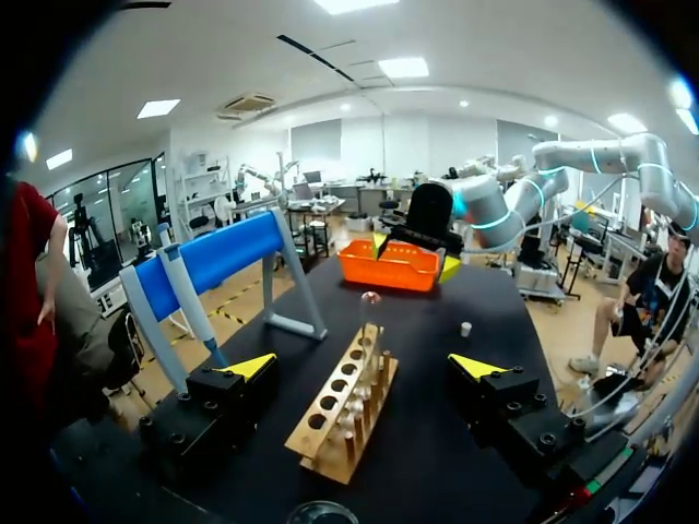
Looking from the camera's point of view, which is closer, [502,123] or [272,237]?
[272,237]

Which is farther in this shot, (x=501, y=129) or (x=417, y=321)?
(x=501, y=129)

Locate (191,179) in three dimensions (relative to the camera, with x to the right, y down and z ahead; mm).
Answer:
(-3286, -1823, 3341)

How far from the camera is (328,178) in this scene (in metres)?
5.538

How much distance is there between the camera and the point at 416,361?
0.408 metres

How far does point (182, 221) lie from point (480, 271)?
15.679 feet

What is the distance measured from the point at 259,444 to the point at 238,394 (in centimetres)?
29.5

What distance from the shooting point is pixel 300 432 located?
20.5cm

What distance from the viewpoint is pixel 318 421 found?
29.4 cm

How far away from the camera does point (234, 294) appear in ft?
7.076

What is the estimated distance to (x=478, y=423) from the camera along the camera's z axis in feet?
0.216

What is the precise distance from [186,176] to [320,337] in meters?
4.553

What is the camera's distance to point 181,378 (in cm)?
19.5

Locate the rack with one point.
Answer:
(345, 403)

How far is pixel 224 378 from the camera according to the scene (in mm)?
67

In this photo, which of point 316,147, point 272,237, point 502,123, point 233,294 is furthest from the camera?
point 316,147

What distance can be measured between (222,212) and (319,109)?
10.157 feet

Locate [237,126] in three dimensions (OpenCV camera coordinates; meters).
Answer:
(-2.734, -3.264, 3.830)
